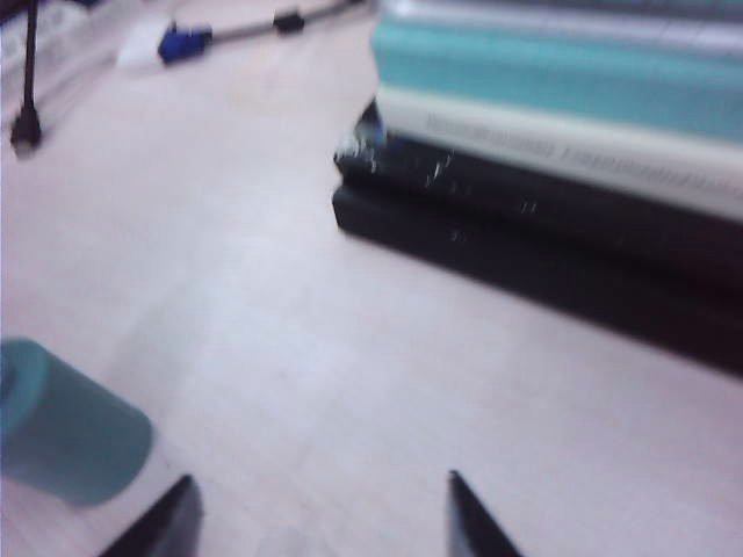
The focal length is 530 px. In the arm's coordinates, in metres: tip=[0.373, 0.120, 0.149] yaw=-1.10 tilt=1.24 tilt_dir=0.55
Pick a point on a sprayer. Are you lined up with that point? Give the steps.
Sprayer: at (65, 425)
Spot straight below the gripper: below the picture
Error right in the picture ~ -0.124 m
Error up in the picture ~ 0.047 m
Picture right, in the arm's axes = (cos(yaw), sin(yaw)) = (cos(-1.10), sin(-1.10)) = (0.454, -0.891)
Picture up, in the arm's axes = (-sin(yaw), cos(yaw)) = (0.891, 0.454)
Move = error right * picture right + error up * picture up = -0.124 * (0.454, -0.891) + 0.047 * (0.891, 0.454) = (-0.014, 0.132) m
New position = tip + move = (0.373, 0.120) + (-0.014, 0.132) = (0.359, 0.252) m
Distance to move = sqrt((-0.014)**2 + 0.132**2) = 0.133 m
Lined up (within 0.02 m)? 0.133 >= 0.02, so no
